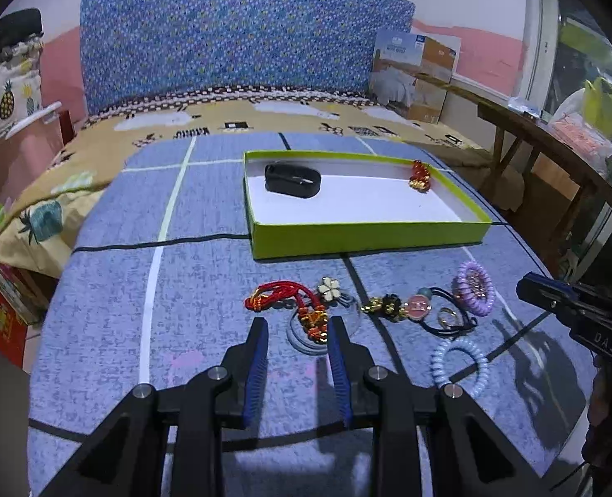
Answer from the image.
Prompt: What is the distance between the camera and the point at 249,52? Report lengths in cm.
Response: 103.9 cm.

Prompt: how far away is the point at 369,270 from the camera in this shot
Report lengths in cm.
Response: 20.7 cm.

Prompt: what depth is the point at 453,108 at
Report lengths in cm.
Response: 117.6 cm.

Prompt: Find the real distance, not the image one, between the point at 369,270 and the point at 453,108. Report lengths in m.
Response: 1.549 m.

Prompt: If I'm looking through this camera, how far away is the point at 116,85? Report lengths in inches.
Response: 33.3 in.

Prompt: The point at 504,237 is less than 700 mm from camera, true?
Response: Yes.

